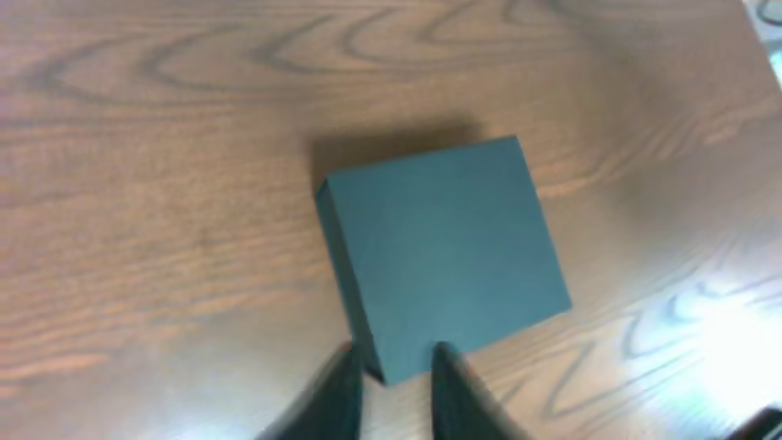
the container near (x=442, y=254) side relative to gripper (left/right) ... right
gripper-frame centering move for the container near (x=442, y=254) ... right by 44 mm; down by 111 mm
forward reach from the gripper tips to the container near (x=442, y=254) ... 235 mm
